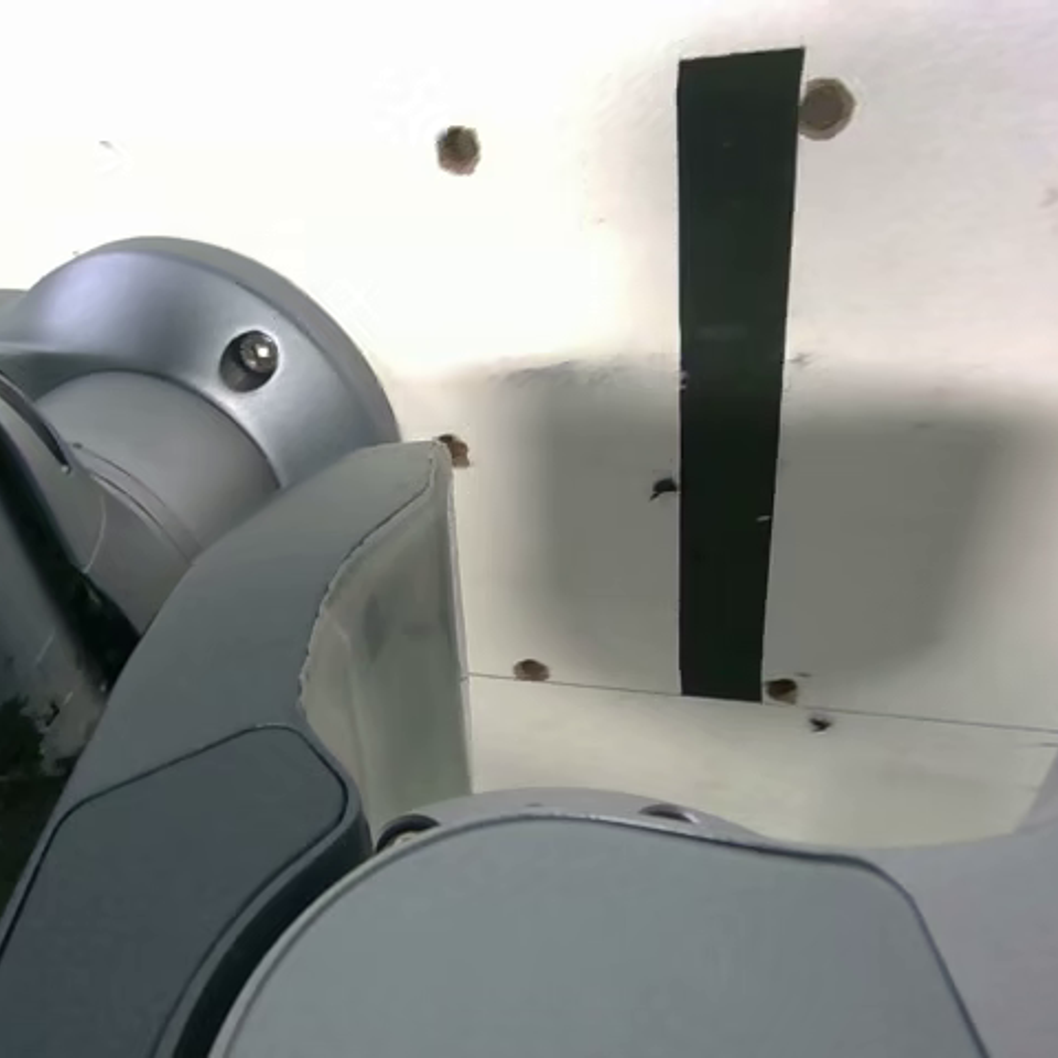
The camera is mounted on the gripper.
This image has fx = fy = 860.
Planning a pinch grasp on the straight black tape strip at [735, 375]: how wide is it in m?
Answer: I'd put it at 0.020 metres.
Along the viewing direction, how far away is the straight black tape strip at [735, 375] in m?
Answer: Looks like 0.174 metres.
